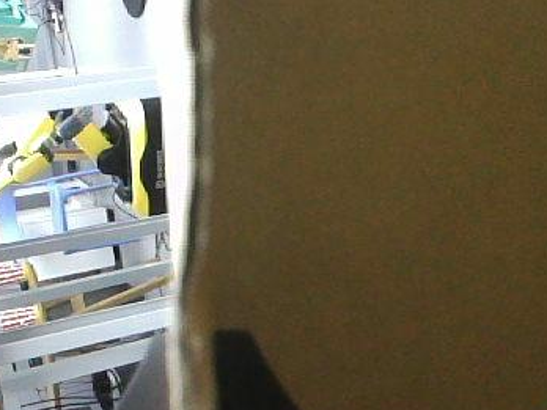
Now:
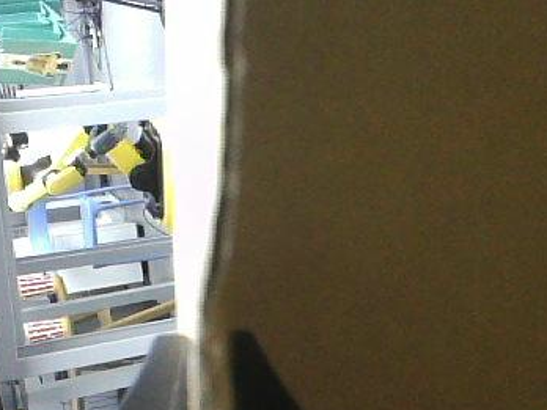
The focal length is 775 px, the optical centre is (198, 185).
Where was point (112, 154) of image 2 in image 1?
[78, 139]
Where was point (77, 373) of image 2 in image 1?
[52, 359]
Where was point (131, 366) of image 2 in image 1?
[106, 350]
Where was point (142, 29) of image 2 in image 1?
[104, 11]
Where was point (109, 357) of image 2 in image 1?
[83, 341]
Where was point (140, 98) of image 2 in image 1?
[105, 81]
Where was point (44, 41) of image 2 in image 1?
[5, 26]
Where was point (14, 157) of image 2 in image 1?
out of view
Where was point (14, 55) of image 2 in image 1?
out of view
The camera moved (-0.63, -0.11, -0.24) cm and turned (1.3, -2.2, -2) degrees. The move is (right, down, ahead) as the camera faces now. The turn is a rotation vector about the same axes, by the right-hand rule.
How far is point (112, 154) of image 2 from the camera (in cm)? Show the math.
Match in image 1: (78, 139)
Lens distortion: small
Without the rotation = (78, 139) rotated by (-1.3, 2.2, 2) degrees = (110, 153)
Disparity in x = 110 - 112 = -2 px, too small to triangulate
Depth ≈ 274.1 cm
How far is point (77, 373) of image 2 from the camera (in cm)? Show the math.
Match in image 1: (52, 359)
Lens distortion: small
Without the rotation = (52, 359) rotated by (-1.3, 2.2, 2) degrees = (76, 372)
Disparity in x = 76 - 77 = -1 px, too small to triangulate
Depth ≈ 155.7 cm
